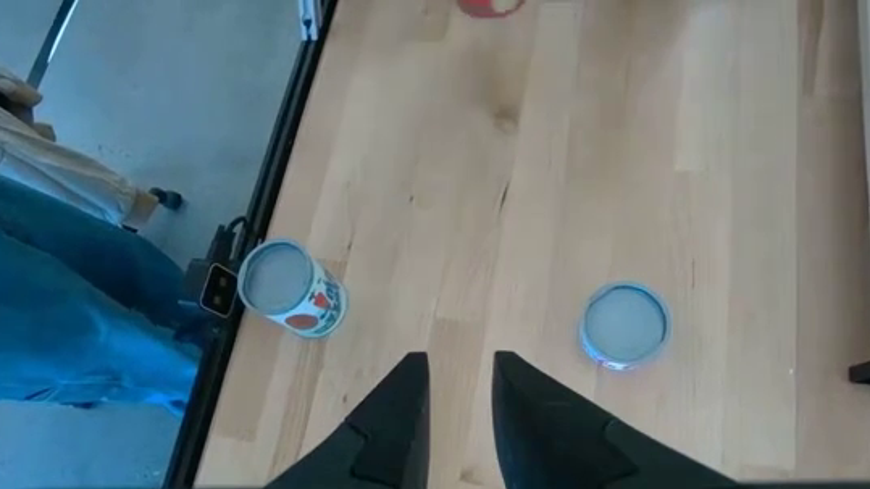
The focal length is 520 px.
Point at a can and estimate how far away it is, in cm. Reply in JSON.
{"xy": [291, 289], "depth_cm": 42.4}
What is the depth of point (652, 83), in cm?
49.1
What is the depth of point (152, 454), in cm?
136.0
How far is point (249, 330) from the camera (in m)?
0.511
